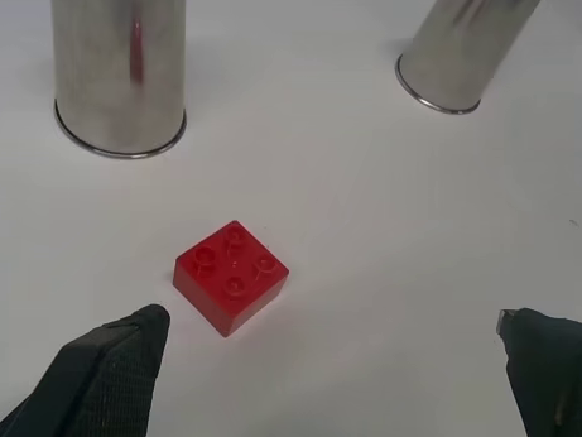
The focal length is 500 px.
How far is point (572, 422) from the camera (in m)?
0.07
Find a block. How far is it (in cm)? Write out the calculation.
Pixel: (231, 275)
Edges: (195, 307), (261, 244)
Size in pixels = sqrt((261 - 195)**2 + (307 - 244)**2) = 91 px
Real size ~ 3.5 cm
Distance = focal length * real size / size in pixels = 500 * 3.5 / 91 = 19.2 cm
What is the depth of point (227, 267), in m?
0.18
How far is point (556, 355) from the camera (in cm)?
7.9
